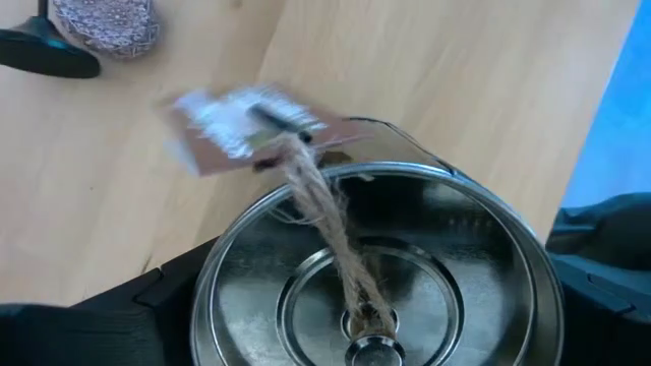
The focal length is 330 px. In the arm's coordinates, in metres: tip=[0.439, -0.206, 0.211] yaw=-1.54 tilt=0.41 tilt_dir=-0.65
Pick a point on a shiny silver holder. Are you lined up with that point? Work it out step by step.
Shiny silver holder: pixel (376, 269)
Spot straight below the gripper: (359, 243)
Gap right in the image: about -0.006 m (as if seen from straight overhead; perspective puts the point's pixel right of the landing spot)
Gap up in the image: about 0.000 m
Image right, in the arm's axes = (cos(yaw), sin(yaw)) = (cos(-1.54), sin(-1.54)) = (0.031, -1.000)
Image up, in the arm's axes = (-sin(yaw), cos(yaw)) = (1.000, 0.031)
Move = gap right * image right + gap up * image up = -0.006 * (0.031, -1.000) + 0.000 * (1.000, 0.031) = (0.000, 0.006) m
Goal = tip + move = (0.439, -0.206) + (0.000, 0.006) = (0.439, -0.200) m
Length of the move = sqrt(0.000^2 + 0.006^2) = 0.006 m
Lined up (within 0.02 m)? 0.006 < 0.02, so yes
